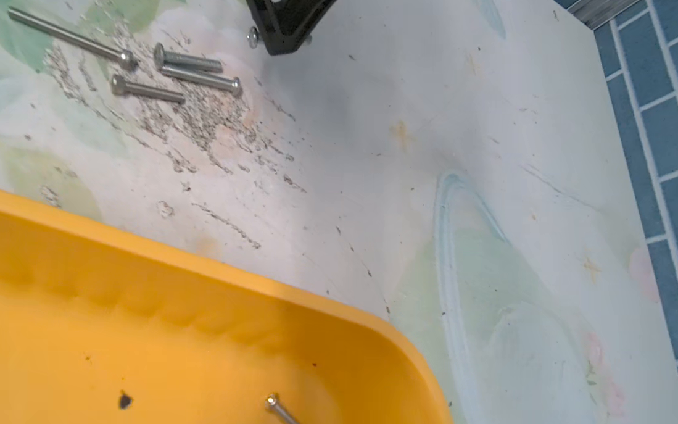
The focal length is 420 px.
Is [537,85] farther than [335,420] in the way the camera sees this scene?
Yes

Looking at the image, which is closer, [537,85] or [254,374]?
[254,374]

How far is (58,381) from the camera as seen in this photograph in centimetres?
14.3

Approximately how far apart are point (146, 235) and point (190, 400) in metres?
0.072

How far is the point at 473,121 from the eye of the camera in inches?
15.29

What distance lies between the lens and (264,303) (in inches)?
5.75

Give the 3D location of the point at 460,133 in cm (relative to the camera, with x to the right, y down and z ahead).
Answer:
(9.7, -6.0, 36.9)

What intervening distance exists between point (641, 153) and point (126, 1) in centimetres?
57.4

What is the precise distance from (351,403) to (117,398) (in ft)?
0.352

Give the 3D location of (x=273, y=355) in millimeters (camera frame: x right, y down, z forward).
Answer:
(-32, 65, 197)

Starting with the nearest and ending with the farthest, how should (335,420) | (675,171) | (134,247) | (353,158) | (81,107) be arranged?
(134,247) → (81,107) → (335,420) → (353,158) → (675,171)

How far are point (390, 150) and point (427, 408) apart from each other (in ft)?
0.596

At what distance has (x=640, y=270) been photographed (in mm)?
482

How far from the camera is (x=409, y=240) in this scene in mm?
291

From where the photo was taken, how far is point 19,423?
13.2cm

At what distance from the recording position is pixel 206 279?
13.3cm

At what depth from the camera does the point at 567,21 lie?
604 millimetres

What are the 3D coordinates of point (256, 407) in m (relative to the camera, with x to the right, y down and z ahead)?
(-0.039, 0.085, 0.188)

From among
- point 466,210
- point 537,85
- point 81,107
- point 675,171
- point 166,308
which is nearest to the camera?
point 166,308

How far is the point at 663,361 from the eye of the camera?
443 millimetres

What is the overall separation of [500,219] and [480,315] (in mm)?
87

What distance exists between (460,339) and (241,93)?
0.203 m

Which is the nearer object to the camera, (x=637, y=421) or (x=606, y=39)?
(x=637, y=421)
